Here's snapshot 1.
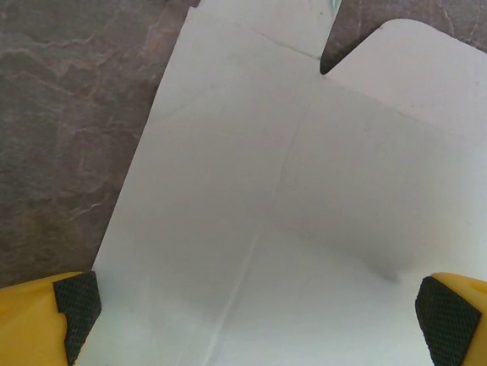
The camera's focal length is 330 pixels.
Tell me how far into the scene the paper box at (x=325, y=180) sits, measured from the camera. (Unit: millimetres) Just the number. 108
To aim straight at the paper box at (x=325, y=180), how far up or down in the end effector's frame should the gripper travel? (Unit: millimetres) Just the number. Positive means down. -20
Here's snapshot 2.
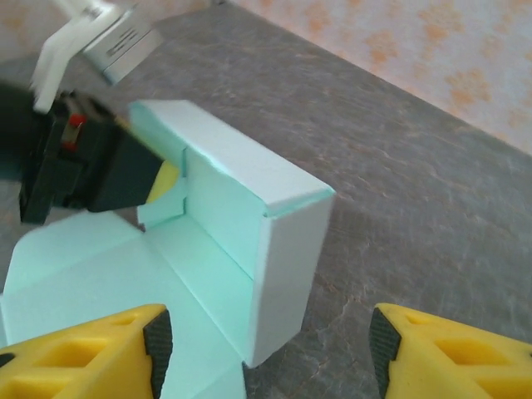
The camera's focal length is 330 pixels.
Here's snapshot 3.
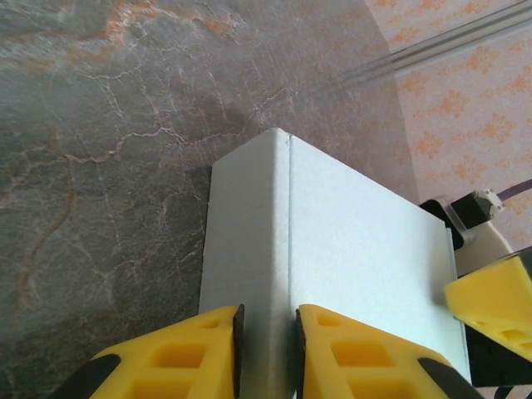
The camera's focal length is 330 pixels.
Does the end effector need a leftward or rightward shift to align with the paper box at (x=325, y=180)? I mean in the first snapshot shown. right
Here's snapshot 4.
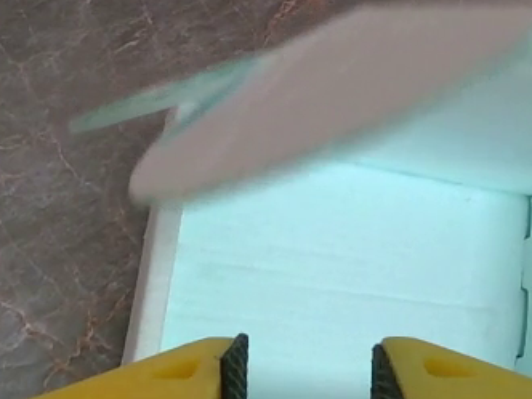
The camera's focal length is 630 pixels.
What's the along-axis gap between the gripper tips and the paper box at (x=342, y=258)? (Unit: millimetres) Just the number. 111
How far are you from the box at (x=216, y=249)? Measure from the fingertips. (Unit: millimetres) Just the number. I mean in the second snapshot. 161
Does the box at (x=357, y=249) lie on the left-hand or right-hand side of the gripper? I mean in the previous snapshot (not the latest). right
